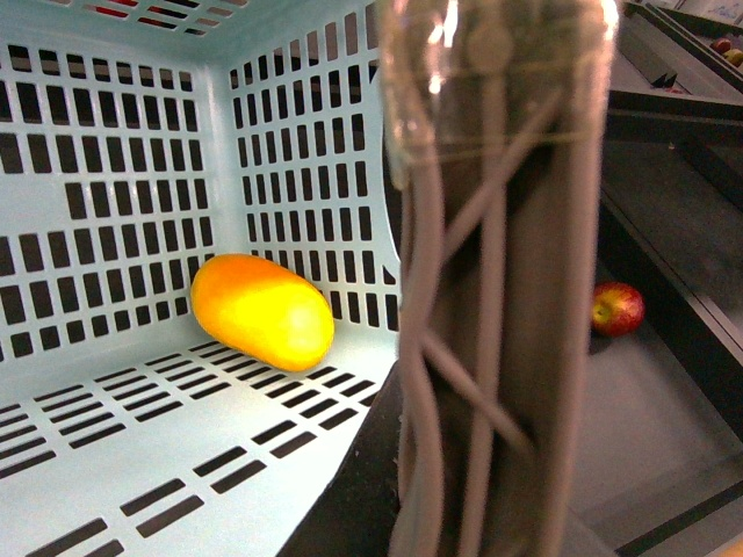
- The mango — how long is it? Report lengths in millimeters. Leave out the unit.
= 104
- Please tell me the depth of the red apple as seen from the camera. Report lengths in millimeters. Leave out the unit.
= 680
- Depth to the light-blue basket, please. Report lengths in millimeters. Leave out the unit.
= 294
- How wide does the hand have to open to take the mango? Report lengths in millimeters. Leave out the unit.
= 65
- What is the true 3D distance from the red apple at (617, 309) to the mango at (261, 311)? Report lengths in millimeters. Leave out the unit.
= 581
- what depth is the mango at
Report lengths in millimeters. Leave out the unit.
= 293
